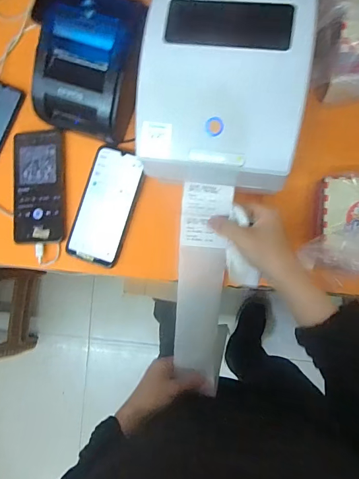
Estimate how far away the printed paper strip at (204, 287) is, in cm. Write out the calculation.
Edges: (223, 184), (211, 393)
Physical size across the line of sight: about 27.7 cm
Size in the image = sqrt((223 - 211)^2 + (393 - 184)^2) = 209 px
Focal length: about 370 px
Depth = focal length * physical size / size in the image = 370 * 27.7 / 209 = 49.0 cm
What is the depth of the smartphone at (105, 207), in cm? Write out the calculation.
Edges: (123, 151), (88, 261)
Physical size across the line of sight: about 16.9 cm
Size in the image = sqrt((123 - 88)^2 + (261 - 151)^2) = 115 px
Depth = focal length * physical size / size in the image = 370 * 16.9 / 115 = 54.4 cm
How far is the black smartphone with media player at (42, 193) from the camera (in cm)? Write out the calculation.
Edges: (39, 131), (39, 242)
Physical size across the line of sight: about 16.7 cm
Size in the image = 242 - 131 = 111 px
Depth = focal length * physical size / size in the image = 370 * 16.7 / 111 = 55.7 cm
